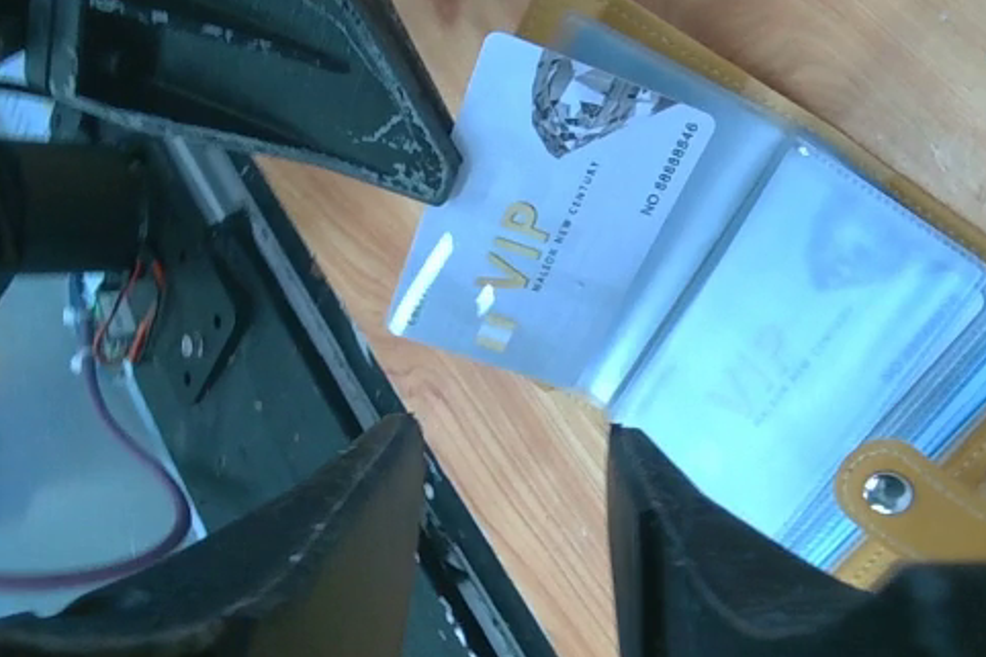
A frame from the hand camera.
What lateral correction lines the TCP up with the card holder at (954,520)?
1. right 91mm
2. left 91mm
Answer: 1
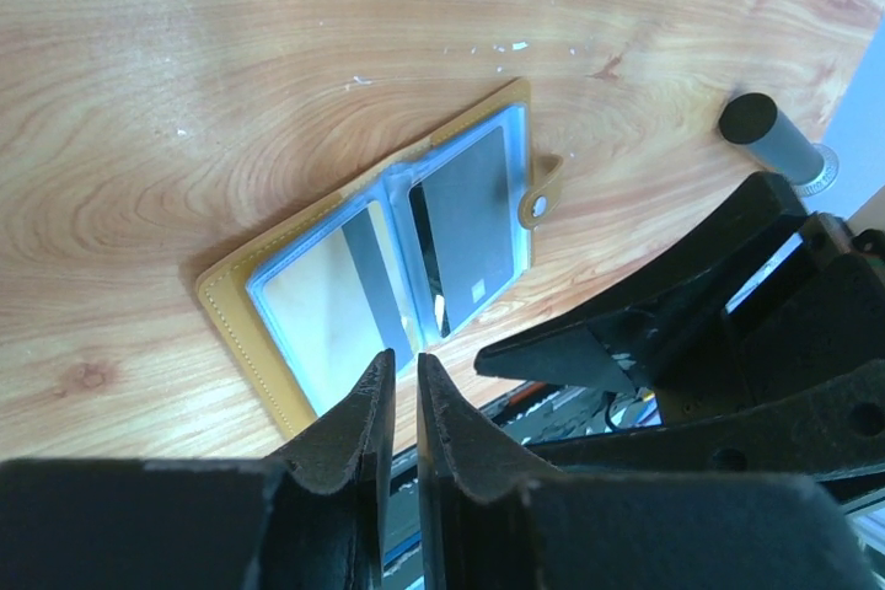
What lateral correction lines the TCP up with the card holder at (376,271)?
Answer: left 12mm
